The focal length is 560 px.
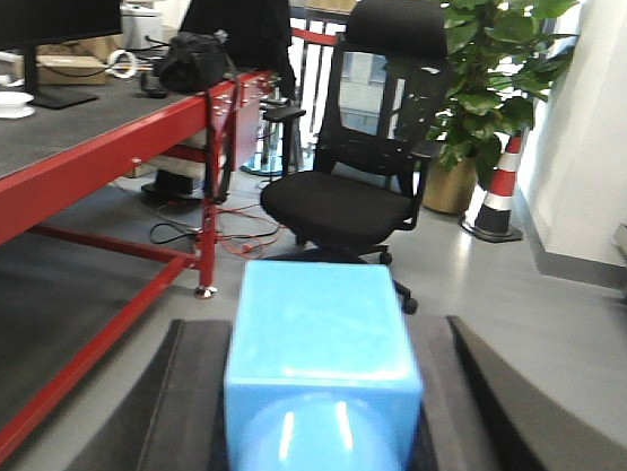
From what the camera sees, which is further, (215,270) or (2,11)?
(215,270)

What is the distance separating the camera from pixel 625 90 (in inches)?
82.06

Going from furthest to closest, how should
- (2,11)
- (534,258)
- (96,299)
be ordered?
(534,258), (96,299), (2,11)

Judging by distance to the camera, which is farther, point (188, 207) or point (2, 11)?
point (188, 207)

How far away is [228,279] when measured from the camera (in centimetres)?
216.3

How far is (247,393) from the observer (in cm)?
8.3

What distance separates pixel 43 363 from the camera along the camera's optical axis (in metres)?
1.63

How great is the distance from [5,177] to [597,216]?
213.7 centimetres

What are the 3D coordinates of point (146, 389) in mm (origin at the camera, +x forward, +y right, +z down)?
(88, -26, 24)

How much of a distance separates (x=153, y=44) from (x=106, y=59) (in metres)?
0.37

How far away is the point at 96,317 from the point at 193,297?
13.17 inches

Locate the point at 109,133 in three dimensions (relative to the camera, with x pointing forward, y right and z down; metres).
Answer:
(1.279, -0.468, -0.233)

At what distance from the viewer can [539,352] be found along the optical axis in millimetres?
1972

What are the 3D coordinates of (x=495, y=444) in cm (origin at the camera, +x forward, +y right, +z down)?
(8.0, 2.5, 2.9)

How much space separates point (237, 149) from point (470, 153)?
4.209 ft

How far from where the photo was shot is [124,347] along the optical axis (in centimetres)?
174.8

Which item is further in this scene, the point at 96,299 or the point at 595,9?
the point at 595,9

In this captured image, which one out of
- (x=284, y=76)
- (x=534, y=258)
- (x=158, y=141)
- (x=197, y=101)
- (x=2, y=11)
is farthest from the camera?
(x=534, y=258)

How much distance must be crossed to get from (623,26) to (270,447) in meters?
2.36

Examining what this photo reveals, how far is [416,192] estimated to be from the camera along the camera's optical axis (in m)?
2.04

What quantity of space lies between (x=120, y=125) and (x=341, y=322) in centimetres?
135.4

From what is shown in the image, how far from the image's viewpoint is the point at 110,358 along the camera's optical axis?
1.69 m

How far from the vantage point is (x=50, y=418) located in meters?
1.46
